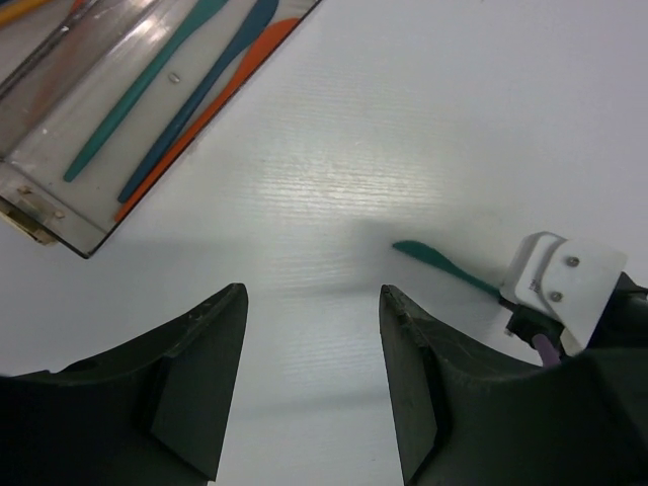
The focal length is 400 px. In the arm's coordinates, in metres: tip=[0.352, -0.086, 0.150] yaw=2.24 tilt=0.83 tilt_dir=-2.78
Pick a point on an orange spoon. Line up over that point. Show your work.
Orange spoon: pixel (277, 30)
Where the gripper would land: (256, 250)
Error right in the image: about 0.018 m
Error up in the image: about 0.154 m
Image right, in the arm's axes = (cos(yaw), sin(yaw)) = (cos(2.24), sin(2.24)) = (-0.620, 0.784)
Image up, in the arm's axes = (-sin(yaw), cos(yaw)) = (-0.784, -0.620)
Move = error right * image right + error up * image up = 0.018 * (-0.620, 0.784) + 0.154 * (-0.784, -0.620) = (-0.132, -0.081) m
Target = tip + move = (0.352, -0.086) + (-0.132, -0.081) = (0.220, -0.167) m
Distance to move = sqrt((-0.132)^2 + (-0.081)^2) = 0.155 m
Lined up before the move (within 0.02 m)? 0.155 >= 0.02, so no
